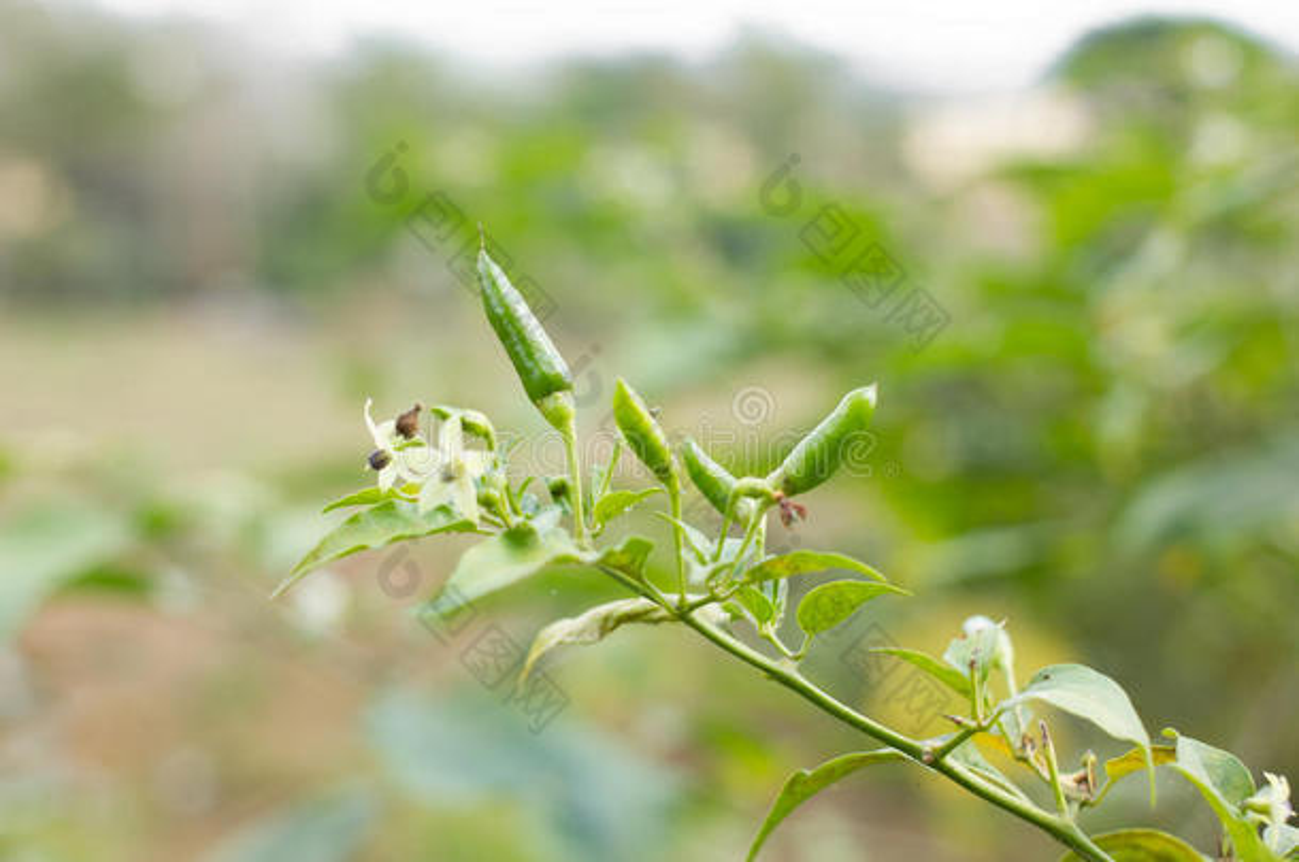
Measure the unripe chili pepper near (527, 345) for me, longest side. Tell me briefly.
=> Lengthwise, the unripe chili pepper near (527, 345) comes in at around 3.0 centimetres.
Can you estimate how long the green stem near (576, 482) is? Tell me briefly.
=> Along its longest axis, the green stem near (576, 482) measures 2.0 centimetres.
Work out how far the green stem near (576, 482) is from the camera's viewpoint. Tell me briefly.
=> The range from the camera to the green stem near (576, 482) is 24.6 centimetres.
